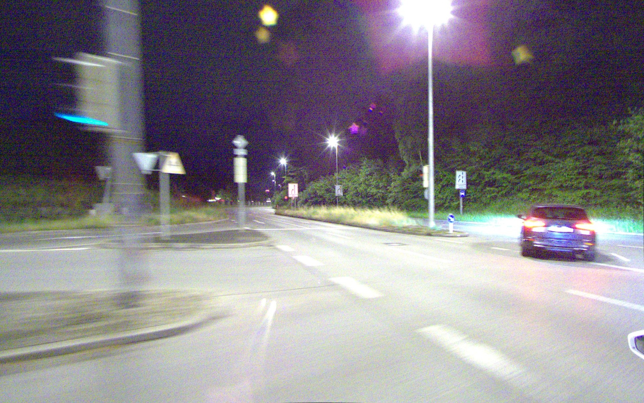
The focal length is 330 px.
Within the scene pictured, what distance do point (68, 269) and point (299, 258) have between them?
5178 millimetres

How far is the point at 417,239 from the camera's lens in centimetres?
1323

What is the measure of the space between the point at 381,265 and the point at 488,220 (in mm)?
21494

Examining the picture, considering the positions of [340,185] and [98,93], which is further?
[340,185]

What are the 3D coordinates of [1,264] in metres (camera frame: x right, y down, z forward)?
(-7.42, 1.34, 7.60)

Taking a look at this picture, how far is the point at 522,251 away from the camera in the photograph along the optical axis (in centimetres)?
977

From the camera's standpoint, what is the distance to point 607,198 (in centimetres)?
2245

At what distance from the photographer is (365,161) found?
46.7 metres

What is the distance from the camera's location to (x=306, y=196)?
200 feet

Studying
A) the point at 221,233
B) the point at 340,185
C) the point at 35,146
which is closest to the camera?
the point at 221,233

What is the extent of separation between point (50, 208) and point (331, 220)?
18.7 m

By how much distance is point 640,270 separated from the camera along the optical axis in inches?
310

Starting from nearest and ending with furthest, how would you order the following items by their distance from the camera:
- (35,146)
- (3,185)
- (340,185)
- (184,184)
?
(3,185) < (35,146) < (340,185) < (184,184)

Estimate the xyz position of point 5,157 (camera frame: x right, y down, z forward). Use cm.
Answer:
(-2323, -329, 2403)

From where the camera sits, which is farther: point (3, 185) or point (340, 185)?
point (340, 185)

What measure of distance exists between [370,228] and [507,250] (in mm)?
9078

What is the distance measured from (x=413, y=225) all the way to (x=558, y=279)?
11974mm

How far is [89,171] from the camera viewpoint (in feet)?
97.8

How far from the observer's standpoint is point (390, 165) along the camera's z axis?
41717 mm

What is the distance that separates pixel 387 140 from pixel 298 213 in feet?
78.8

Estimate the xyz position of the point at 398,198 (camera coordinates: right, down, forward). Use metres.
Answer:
(8.56, -0.55, 38.04)

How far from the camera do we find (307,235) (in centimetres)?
1447

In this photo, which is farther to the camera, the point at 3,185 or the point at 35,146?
the point at 35,146
